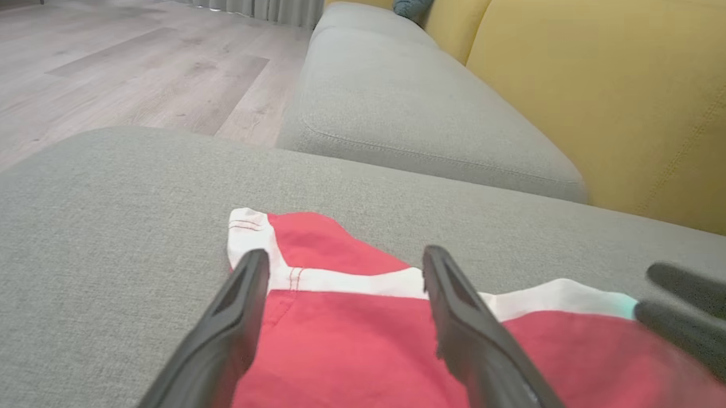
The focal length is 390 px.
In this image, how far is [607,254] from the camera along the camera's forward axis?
0.38 meters

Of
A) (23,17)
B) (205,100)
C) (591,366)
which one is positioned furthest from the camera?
(23,17)

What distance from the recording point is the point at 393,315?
19.8 centimetres

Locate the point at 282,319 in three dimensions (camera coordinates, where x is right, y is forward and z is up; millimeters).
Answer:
(-42, 198, -60)

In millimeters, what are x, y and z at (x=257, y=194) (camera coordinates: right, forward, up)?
(-95, 344, 9)

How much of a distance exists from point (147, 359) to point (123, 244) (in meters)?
0.10

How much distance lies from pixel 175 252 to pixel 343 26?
1449 mm

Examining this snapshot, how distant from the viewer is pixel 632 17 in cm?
76.8

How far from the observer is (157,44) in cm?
209.7

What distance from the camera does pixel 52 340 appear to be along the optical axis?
0.19 meters

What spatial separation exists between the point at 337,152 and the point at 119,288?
0.43 m

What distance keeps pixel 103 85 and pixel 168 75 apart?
29.7 cm

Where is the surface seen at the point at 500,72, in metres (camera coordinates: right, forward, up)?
(0.432, 1.264, 0.414)

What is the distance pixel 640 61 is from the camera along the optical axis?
28.13 inches

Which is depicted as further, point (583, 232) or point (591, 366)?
point (583, 232)

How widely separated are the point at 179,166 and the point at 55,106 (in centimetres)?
122.2

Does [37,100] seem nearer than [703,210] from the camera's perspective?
No

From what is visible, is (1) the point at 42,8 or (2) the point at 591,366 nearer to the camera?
(2) the point at 591,366

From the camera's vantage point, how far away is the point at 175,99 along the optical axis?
148.9 cm

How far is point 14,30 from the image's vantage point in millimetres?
1785

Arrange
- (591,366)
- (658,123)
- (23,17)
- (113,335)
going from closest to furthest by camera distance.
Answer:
1. (591,366)
2. (113,335)
3. (658,123)
4. (23,17)

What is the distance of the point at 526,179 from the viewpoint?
67.4 centimetres

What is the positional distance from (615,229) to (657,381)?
0.33m
